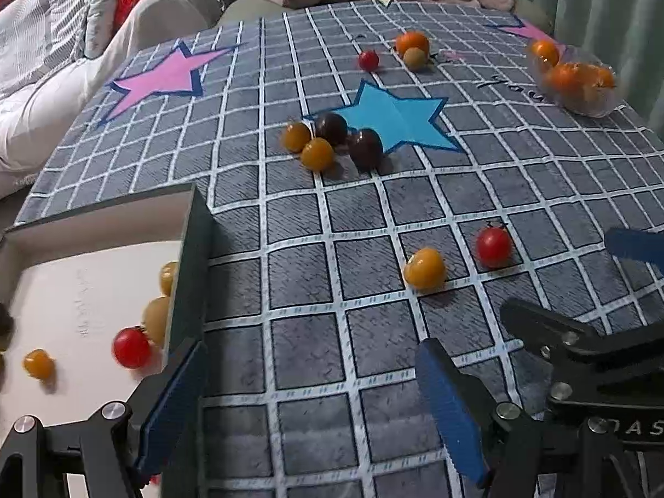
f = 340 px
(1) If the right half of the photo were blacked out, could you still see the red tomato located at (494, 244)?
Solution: No
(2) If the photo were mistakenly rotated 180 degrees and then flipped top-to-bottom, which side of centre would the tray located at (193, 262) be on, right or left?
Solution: Right
